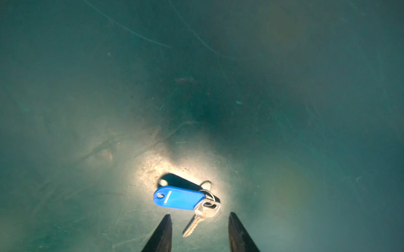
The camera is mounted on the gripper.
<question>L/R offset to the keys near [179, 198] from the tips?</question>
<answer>I'd say 0.7 in to the left.</answer>
